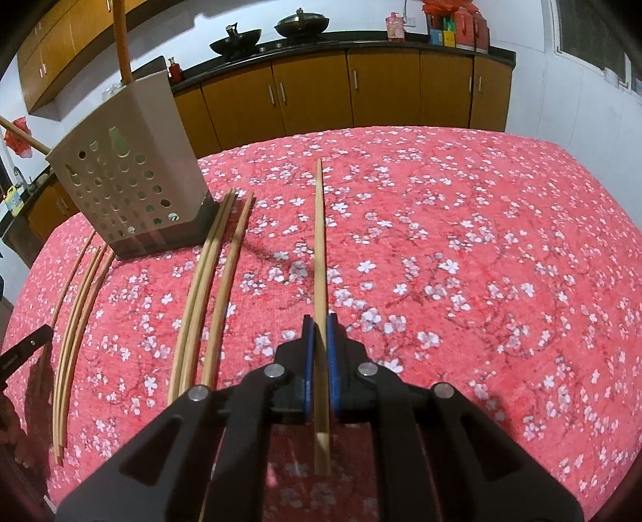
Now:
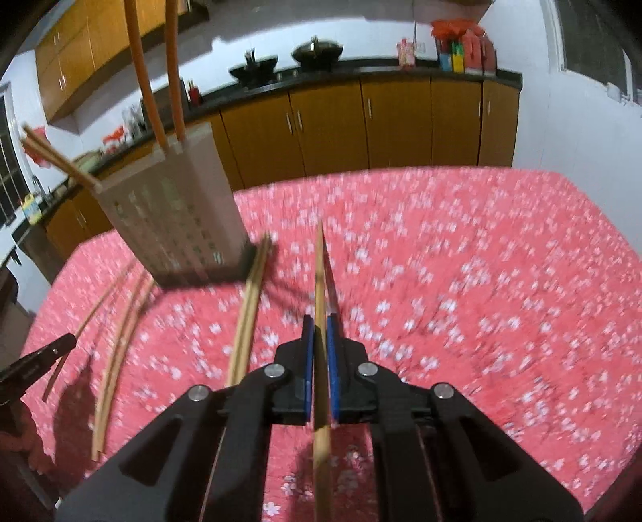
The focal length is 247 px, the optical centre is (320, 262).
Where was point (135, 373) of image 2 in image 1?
[89, 356]
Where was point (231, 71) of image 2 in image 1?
[212, 45]
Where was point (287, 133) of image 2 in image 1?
[269, 106]
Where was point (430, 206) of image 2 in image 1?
[420, 161]
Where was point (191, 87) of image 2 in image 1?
[172, 63]
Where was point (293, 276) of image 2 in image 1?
[258, 234]
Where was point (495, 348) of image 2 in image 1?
[509, 320]
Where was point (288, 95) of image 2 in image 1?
[271, 66]
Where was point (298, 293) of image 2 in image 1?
[262, 253]
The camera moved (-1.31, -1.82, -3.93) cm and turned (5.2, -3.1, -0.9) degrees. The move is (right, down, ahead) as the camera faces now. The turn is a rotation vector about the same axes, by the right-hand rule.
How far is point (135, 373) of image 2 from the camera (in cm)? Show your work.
Match in image 1: (89, 356)
Lens distortion: too large to triangulate
Depth ≈ 17.0 cm
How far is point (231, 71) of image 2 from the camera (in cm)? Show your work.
Match in image 1: (212, 45)
Lens distortion: too large to triangulate
Depth ≈ 107.7 cm
